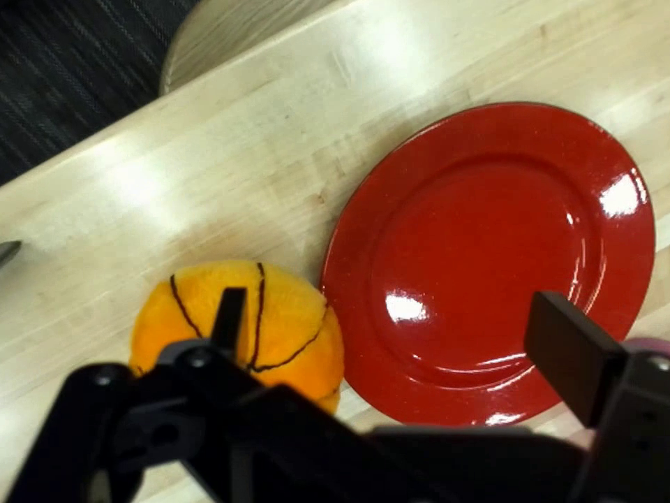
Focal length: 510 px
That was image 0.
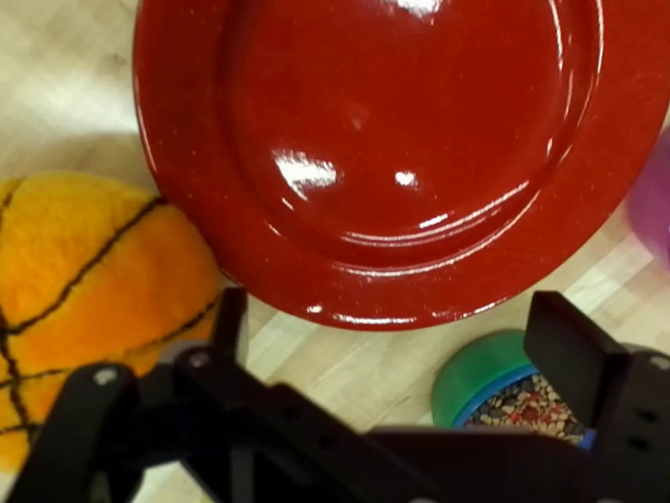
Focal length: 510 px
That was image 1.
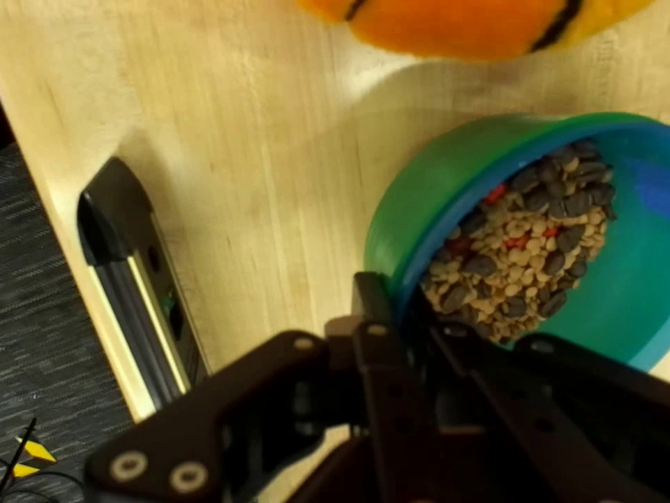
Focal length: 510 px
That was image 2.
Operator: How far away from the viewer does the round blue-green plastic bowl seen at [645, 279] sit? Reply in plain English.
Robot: Somewhere near 8.0 inches.
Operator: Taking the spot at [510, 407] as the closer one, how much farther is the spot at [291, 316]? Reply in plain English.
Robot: About 6.1 inches further away.
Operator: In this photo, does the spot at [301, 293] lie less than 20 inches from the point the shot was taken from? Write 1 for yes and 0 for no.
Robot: 1
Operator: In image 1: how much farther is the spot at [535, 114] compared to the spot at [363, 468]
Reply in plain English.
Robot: I'd say 8.2 inches.
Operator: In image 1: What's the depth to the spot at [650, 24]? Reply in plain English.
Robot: It's 10.4 inches away.
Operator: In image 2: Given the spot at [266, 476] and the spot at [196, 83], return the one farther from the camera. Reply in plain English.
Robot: The spot at [196, 83] sits farther back.
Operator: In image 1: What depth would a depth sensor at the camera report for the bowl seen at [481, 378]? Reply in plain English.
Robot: 12.4 inches.
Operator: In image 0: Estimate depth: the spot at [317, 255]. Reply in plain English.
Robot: Its depth is about 15.1 inches.
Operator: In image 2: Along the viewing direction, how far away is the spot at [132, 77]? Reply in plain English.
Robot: It's about 7.5 inches away.
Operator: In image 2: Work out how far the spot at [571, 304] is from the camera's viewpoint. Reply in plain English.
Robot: Around 8.7 inches.
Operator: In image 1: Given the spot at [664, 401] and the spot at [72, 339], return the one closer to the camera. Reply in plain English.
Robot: The closer one is the spot at [664, 401].
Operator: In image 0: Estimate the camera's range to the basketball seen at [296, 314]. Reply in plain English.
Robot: I'd say 11.7 inches.
